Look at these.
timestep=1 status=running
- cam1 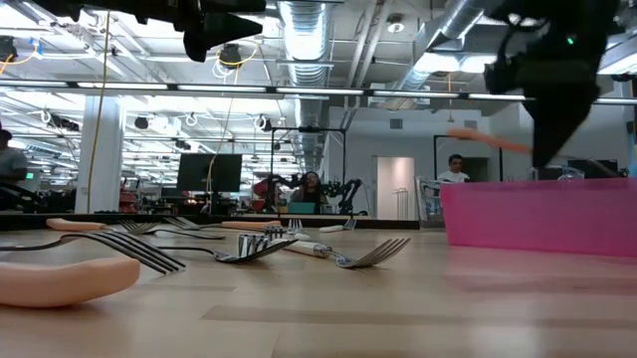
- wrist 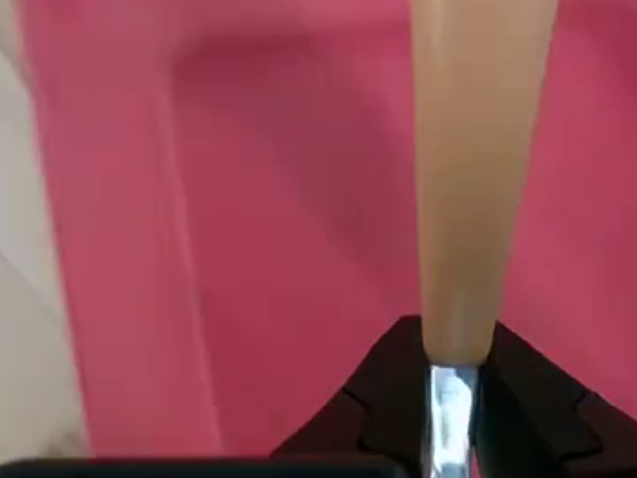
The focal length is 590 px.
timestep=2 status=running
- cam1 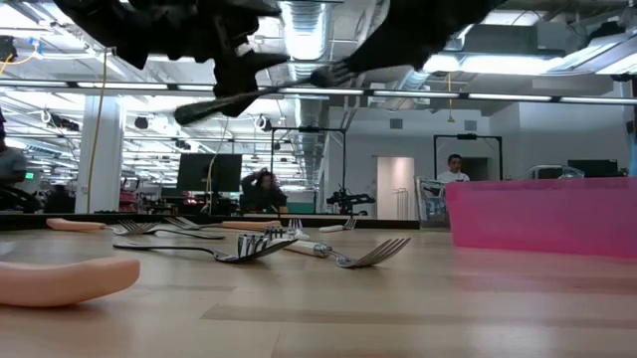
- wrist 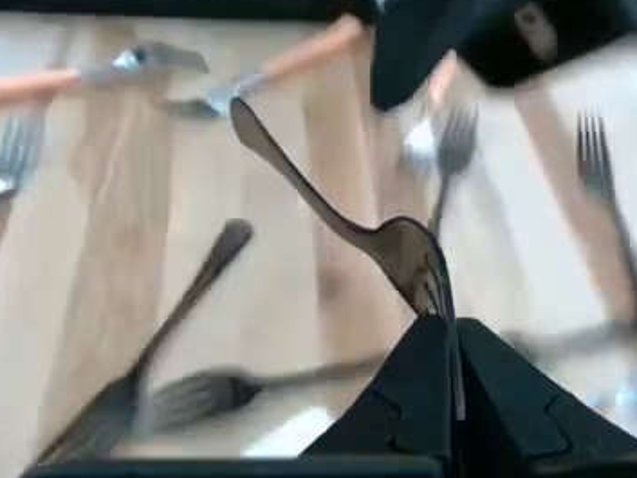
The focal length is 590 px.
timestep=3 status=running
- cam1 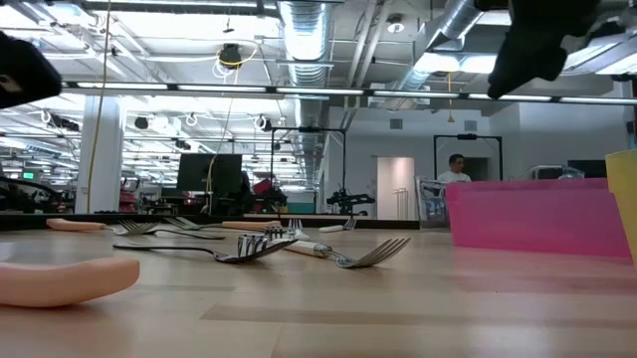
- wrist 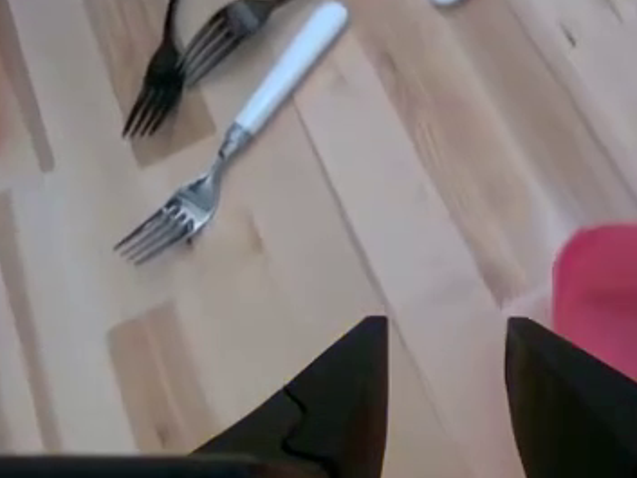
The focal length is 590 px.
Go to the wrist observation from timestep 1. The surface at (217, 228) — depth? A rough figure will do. About 20 centimeters from the camera.
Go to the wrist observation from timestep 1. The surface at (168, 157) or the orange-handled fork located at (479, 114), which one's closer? That would be the orange-handled fork located at (479, 114).
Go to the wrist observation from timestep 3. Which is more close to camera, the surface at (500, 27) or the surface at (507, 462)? Looks like the surface at (507, 462).
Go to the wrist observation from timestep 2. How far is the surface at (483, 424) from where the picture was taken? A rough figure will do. The depth is 7 centimeters.
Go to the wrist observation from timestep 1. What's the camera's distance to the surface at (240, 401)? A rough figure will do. Depth: 20 centimeters.
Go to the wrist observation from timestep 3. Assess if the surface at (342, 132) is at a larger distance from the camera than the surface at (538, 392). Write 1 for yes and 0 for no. 1
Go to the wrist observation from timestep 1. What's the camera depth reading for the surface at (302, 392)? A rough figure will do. About 20 centimeters from the camera.
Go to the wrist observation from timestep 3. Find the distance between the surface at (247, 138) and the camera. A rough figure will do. 31 centimeters or so.
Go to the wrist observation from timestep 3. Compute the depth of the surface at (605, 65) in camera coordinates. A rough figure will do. The camera is 27 centimeters from the surface at (605, 65).
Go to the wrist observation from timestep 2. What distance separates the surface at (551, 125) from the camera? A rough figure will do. 46 centimeters, roughly.
